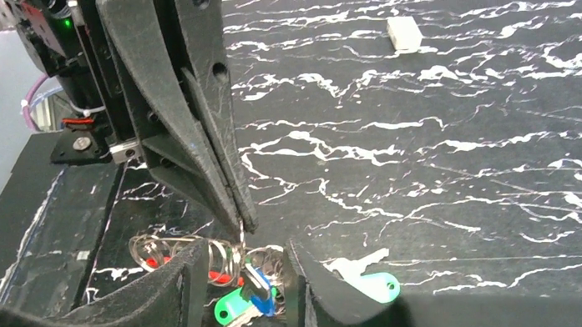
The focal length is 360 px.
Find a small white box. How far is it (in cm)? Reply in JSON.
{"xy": [406, 35], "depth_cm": 46.8}
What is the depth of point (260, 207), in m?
0.33
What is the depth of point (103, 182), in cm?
37.5
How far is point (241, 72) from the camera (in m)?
0.47
